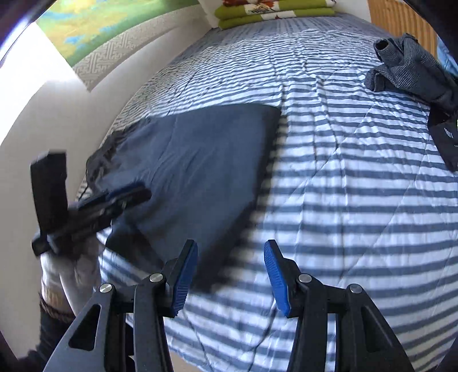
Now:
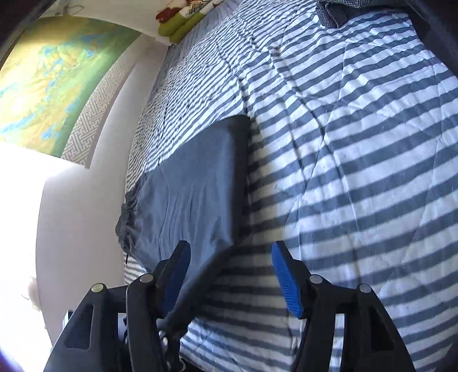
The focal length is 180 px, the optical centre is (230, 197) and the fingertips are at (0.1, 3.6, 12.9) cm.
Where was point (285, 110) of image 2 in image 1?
[313, 122]
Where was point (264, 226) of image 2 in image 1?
[271, 191]
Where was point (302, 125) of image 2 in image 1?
[323, 136]
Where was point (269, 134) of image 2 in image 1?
[295, 131]
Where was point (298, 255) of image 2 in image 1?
[299, 218]
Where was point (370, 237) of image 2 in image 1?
[355, 220]
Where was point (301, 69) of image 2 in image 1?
[335, 102]
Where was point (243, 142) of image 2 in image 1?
[271, 127]
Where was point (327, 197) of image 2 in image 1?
[329, 185]
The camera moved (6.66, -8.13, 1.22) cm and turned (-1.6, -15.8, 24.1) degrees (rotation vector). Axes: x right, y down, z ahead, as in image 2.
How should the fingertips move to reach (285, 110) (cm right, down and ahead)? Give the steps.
Match in image 1: (313, 122)
Lens distortion: too large to triangulate
Depth ≈ 19.9 cm
Right of the camera ≈ 6.9 cm
Down from the camera ≈ -10.9 cm
From the fingertips = (right, down, depth) - fingertips = (6.9, -10.9, 19.9) - (0.1, 3.6, 12.9) = (6.8, -14.5, 7.0) cm
If I closed now, would that point be between the fingertips? no
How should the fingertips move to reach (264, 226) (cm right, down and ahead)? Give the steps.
Match in image 1: (271, 191)
Lens distortion: small
Corrected for the turn = (271, 191) rotated by (1.6, 15.8, -24.1) degrees = (319, 156)
Parallax in y = 156 - 226 = -70 px
Pixels from centre = 156 - 197 = -41 px
Depth = (focal length * move down - pixels from centre * move ahead) / parallax = (180 * (-8.13) - (-41) * 1.22) / (-70) = (-1463.4 - (-50.02)) / (-70) = -1413.38 / (-70) = 20.2 cm
Right of the camera = (x - centre x) * depth / focal length = (264 - 230) * 20.2 / 180 = 3.8 cm
Down from the camera = (y - centre y) * depth / focal length = (226 - 197) * 20.2 / 180 = 3.3 cm
From the fingertips = (right, down, depth) - fingertips = (3.8, 3.3, 20.2) - (0.1, 3.6, 12.9) = (3.7, -0.3, 7.3) cm
If I closed now, would that point be between the fingertips? no
